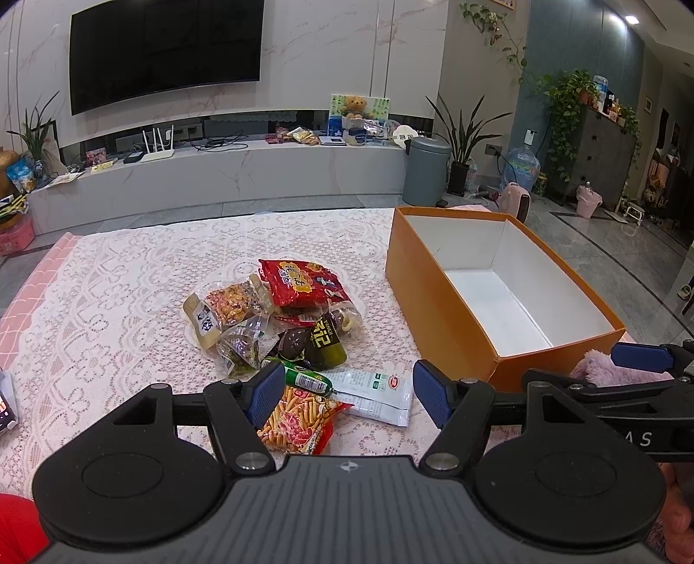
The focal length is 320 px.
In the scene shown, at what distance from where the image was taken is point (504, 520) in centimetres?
4.1

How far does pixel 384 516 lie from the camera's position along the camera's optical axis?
0.153 ft

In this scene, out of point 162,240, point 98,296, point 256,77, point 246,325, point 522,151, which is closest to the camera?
point 246,325

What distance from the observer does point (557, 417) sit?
0.247 ft

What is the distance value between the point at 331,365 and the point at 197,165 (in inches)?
63.65

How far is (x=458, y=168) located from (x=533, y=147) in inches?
33.92

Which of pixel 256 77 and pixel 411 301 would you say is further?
pixel 256 77

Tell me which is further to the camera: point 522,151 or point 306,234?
point 522,151

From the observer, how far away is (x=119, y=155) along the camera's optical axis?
150.1cm

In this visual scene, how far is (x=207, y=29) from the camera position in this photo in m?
1.183

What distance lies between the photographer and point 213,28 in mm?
1192

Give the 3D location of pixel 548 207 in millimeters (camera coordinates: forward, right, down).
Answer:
(2217, 1643, -670)

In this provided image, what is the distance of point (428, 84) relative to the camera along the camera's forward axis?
5.892ft

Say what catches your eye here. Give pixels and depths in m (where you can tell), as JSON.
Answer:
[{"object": "white sachet", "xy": [373, 390], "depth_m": 0.321}, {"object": "orange box", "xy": [437, 303], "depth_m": 0.332}, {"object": "green tube", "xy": [308, 380], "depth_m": 0.306}, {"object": "red bag", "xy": [299, 281], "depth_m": 0.412}, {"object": "phone", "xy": [7, 408]}, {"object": "lace-covered table", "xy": [109, 303]}]

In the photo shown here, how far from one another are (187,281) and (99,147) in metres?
1.888

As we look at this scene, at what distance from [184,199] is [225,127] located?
0.528 meters

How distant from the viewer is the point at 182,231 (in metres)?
0.594

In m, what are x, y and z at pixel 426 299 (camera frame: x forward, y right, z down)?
(0.360, 0.089, 0.011)
